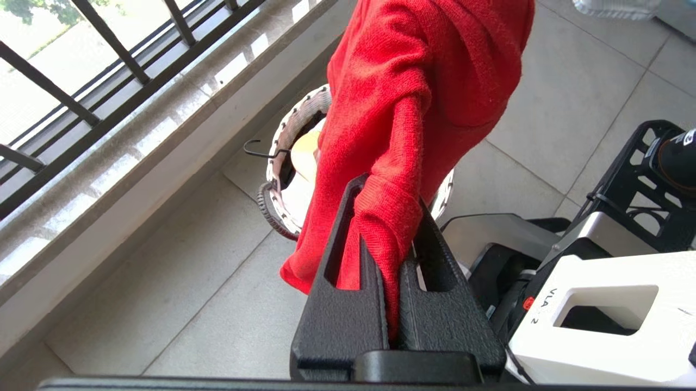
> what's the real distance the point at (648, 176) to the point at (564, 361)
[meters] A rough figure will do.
0.40
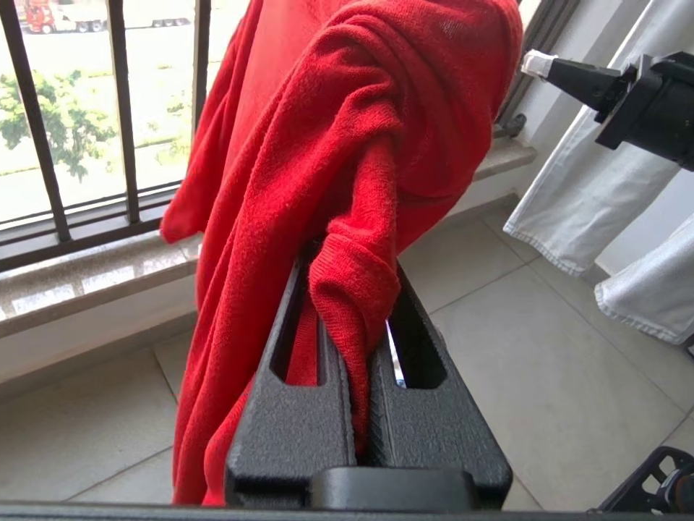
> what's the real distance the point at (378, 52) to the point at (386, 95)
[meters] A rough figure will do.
0.01
